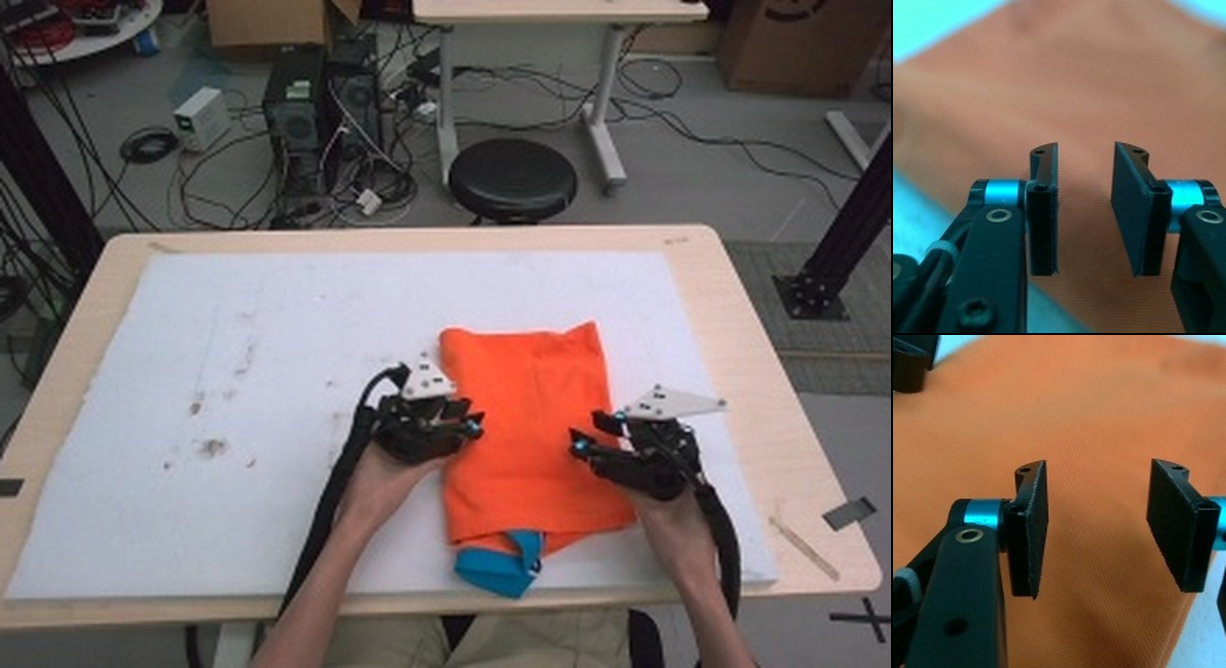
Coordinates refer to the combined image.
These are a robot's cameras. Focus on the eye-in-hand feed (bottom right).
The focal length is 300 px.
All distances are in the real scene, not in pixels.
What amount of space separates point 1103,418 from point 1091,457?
0.099ft

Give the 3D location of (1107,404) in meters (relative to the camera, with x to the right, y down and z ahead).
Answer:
(0.031, -0.062, 0.192)

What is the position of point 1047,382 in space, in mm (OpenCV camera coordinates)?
(-8, -84, 215)

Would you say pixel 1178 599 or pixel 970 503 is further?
pixel 1178 599

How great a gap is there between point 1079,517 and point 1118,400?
9.0cm

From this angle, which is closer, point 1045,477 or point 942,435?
point 1045,477

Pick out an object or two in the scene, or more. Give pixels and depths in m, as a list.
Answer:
- orange fabric (1093, 412): 0.189 m

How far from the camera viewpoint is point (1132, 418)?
182 mm

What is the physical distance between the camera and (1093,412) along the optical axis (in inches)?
7.46

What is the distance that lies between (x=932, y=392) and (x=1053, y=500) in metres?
0.13

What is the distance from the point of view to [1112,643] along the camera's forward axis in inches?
4.66

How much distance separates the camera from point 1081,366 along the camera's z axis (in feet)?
0.73

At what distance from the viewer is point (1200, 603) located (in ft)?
0.42

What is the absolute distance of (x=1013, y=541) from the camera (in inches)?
3.32

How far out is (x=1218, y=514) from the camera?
0.251 ft

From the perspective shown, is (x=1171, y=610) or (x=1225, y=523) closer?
(x=1225, y=523)

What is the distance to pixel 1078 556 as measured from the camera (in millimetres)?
139
